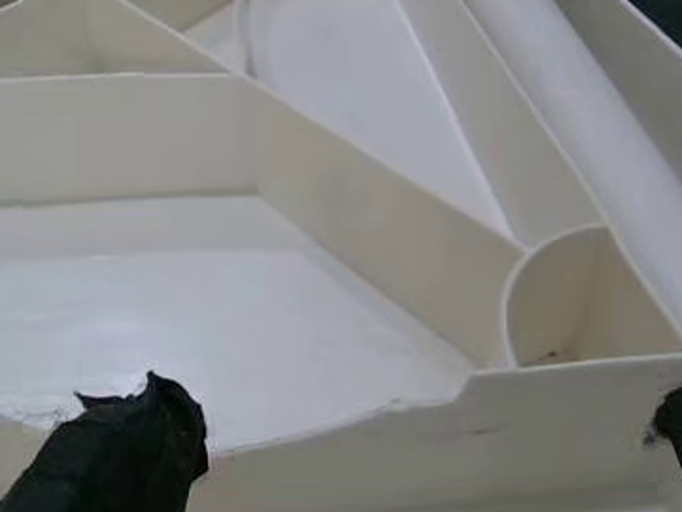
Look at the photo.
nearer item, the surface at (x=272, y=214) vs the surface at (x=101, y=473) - The surface at (x=101, y=473).
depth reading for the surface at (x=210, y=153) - 9.0 inches.
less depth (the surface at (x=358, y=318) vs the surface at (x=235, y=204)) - The surface at (x=358, y=318).
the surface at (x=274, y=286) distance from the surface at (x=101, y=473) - 5.3 inches.
